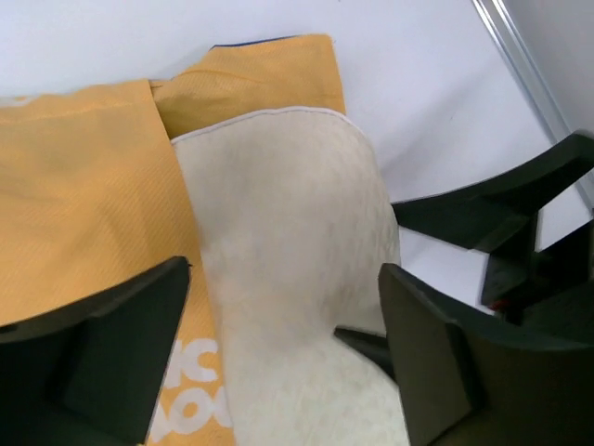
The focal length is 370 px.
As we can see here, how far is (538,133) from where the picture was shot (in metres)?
0.45

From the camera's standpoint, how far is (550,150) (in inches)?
7.11

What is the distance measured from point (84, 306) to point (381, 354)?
14.4cm

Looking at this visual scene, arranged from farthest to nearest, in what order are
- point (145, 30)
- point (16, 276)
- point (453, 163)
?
point (453, 163), point (145, 30), point (16, 276)

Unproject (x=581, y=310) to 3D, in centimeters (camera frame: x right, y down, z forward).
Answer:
(11.8, 3.5, 14.8)

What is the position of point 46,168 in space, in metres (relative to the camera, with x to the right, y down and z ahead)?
(-0.158, -0.037, 0.222)

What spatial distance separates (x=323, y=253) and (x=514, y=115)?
0.36 metres

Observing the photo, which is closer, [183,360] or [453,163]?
[183,360]

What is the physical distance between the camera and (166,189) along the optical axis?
0.21 metres

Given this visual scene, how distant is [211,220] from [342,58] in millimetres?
232

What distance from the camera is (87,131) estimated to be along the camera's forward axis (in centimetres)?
23.3

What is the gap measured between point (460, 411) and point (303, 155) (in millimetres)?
173

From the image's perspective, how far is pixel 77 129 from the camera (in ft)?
0.77

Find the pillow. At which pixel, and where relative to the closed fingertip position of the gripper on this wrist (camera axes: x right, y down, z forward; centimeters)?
(288, 214), offset (0.0, -2.5, 7.1)

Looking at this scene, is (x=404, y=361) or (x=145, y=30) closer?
(x=404, y=361)

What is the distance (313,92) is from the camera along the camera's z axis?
320 millimetres

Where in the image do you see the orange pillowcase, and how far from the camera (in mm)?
[83, 186], 211 mm

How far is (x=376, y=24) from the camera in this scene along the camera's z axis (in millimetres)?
367

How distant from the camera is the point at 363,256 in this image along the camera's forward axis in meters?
0.22
